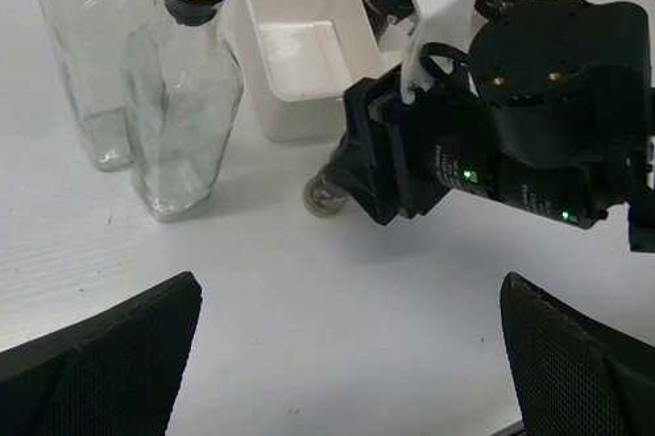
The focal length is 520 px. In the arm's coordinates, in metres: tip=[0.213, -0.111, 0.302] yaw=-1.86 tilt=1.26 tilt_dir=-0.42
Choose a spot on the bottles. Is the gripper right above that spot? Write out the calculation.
Bottles: at (88, 46)
Where the gripper would land: (220, 362)
Error right in the picture ≈ -0.104 m
Error up in the picture ≈ 0.146 m
Picture right, in the arm's axes = (cos(yaw), sin(yaw)) = (cos(-1.86), sin(-1.86)) = (-0.285, -0.958)
Picture up, in the arm's axes = (-sin(yaw), cos(yaw)) = (0.958, -0.285)
Move = error right * picture right + error up * picture up = -0.104 * (-0.285, -0.958) + 0.146 * (0.958, -0.285) = (0.170, 0.058) m
New position = tip + move = (0.213, -0.111) + (0.170, 0.058) = (0.383, -0.053) m
Distance to move = sqrt(0.170^2 + 0.058^2) = 0.180 m
Lined up (within 0.02 m)? 0.180 >= 0.02, so no
